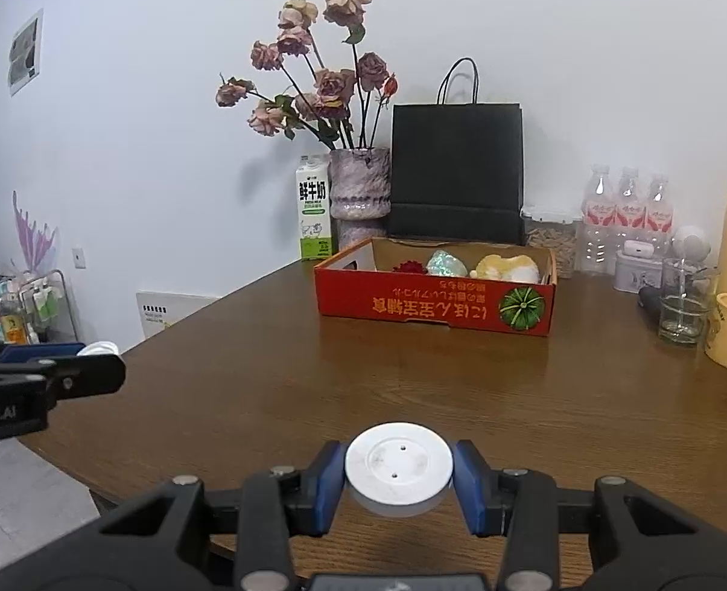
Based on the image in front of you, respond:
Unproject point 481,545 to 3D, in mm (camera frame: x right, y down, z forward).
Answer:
(74, 158, 247)

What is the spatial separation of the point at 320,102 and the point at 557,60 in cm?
47.5

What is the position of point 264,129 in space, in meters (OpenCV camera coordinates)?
(-0.196, -0.327, 0.827)

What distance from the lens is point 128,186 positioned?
1337mm

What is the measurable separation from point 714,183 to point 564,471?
2.492ft

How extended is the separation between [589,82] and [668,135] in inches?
7.46

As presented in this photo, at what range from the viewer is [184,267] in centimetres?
133.3

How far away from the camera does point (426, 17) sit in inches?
32.74

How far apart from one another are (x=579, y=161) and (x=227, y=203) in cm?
89.3

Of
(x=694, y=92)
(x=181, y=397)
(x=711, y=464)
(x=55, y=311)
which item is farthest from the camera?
(x=55, y=311)

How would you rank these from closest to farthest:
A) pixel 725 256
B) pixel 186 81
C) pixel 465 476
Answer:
1. pixel 465 476
2. pixel 725 256
3. pixel 186 81

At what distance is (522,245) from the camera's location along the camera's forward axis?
80.8 cm

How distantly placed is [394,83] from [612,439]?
0.650 metres

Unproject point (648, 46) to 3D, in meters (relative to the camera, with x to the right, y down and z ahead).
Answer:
(0.545, -0.518, 0.660)

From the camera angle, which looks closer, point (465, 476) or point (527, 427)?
point (465, 476)

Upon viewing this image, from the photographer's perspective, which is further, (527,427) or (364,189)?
(364,189)

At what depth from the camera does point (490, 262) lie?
0.725 metres

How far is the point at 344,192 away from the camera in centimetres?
91.0

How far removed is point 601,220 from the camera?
0.772 metres

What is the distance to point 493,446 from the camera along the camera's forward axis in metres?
0.346

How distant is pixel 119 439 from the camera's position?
379 millimetres

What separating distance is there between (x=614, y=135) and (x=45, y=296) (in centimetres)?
195.7
